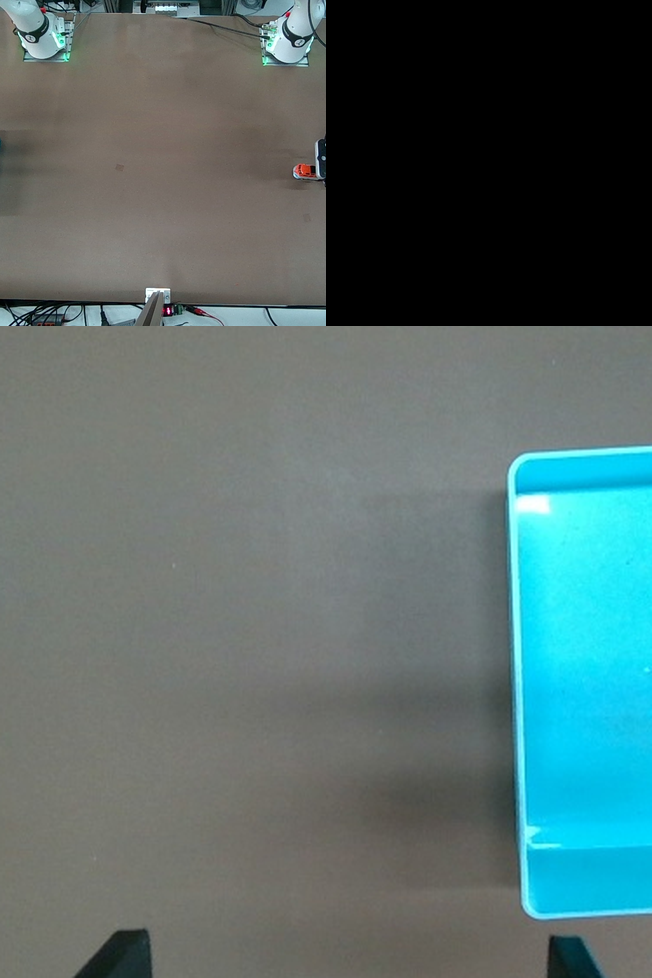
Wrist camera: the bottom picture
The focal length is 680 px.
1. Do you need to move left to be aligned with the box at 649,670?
no
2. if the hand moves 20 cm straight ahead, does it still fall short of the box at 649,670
yes
